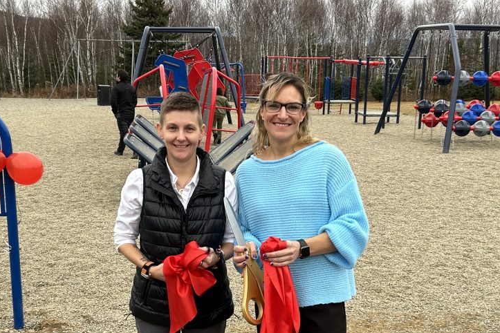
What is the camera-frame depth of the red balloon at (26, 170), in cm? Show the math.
Edge pixels: (5, 168), (43, 168)
Physical size across the view: about 25.1 cm
Size in pixels = 43 - 5 = 38 px
Focal length: about 610 px
Depth = focal length * physical size / size in pixels = 610 * 25.1 / 38 = 402.9 cm
